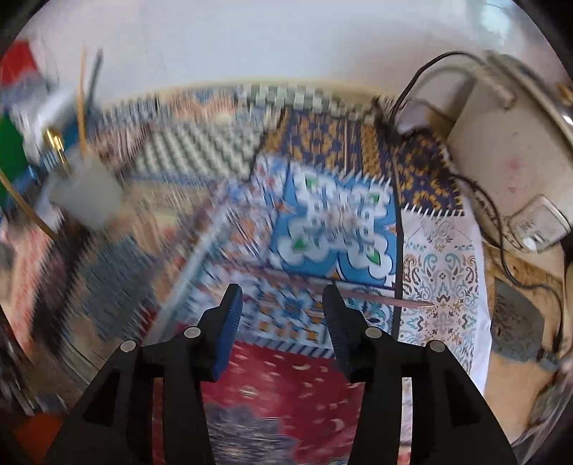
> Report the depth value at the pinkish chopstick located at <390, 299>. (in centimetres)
about 18.9 centimetres
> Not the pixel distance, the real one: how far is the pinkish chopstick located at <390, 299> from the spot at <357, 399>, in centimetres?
about 10.2 centimetres
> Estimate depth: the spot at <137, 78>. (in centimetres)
about 28.7 centimetres
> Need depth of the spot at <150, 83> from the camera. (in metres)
about 0.304 metres
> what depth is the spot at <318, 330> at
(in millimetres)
about 184 millimetres
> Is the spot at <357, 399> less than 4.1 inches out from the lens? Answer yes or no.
no
